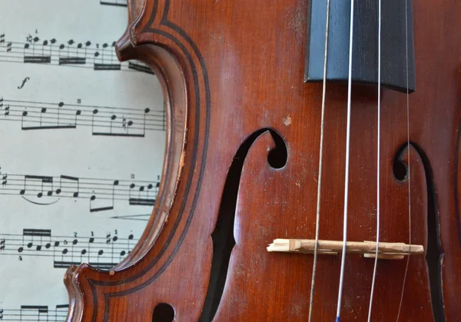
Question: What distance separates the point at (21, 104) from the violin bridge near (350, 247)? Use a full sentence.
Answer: A string stretched from the point at (21, 104) to the violin bridge near (350, 247) would measure 12.4 centimetres.

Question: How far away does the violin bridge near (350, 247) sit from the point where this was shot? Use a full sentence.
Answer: The violin bridge near (350, 247) is at a depth of 22.8 centimetres.

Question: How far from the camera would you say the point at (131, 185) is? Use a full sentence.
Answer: The point at (131, 185) lies at roughly 29.2 centimetres from the camera.

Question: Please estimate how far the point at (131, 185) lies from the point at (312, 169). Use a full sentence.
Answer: The distance from the point at (131, 185) to the point at (312, 169) is 8.1 centimetres.

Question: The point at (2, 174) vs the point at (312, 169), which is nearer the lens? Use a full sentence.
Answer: Between the point at (2, 174) and the point at (312, 169), the lens is nearest to the point at (312, 169).

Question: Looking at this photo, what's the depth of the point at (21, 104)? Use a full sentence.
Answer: The depth of the point at (21, 104) is 28.5 centimetres.

